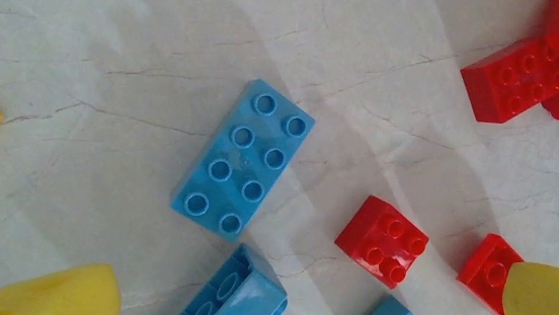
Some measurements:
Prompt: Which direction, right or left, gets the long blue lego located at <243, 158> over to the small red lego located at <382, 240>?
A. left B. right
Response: B

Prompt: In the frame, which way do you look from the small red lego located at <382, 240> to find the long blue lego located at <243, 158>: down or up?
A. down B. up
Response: B

